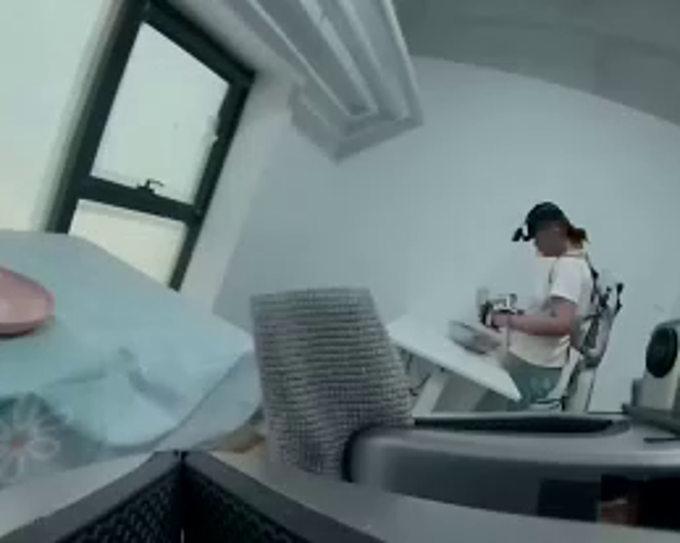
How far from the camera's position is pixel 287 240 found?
2.52m

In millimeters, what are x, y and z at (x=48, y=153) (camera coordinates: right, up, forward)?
(-1070, 463, 1183)

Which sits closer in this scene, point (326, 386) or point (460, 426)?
point (326, 386)

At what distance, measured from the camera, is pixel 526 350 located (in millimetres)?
1884

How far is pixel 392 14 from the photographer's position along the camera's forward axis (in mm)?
1594

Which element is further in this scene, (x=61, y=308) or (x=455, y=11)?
(x=455, y=11)

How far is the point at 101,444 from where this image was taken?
0.47 metres

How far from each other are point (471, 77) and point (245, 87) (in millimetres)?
1519

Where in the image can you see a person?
(552, 310)

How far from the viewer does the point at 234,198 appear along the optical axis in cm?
200.1

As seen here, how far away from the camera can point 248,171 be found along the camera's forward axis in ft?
6.54

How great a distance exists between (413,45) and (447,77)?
347mm

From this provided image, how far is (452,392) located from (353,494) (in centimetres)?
210.2

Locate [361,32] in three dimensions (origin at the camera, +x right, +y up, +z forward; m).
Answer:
(0.163, 1.125, 1.797)

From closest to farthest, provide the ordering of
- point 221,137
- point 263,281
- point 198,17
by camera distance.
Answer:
point 198,17 → point 221,137 → point 263,281

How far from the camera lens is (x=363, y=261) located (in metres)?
2.67

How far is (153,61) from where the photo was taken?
145.2 centimetres

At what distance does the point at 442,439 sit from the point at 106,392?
53.6cm
